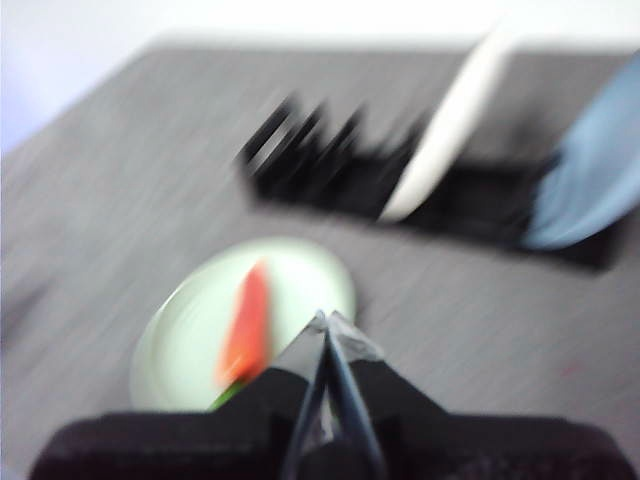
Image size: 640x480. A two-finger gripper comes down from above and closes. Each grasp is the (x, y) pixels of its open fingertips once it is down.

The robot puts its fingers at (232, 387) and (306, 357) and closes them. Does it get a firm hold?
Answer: No

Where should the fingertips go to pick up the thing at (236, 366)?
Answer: [[231, 292], [286, 309]]

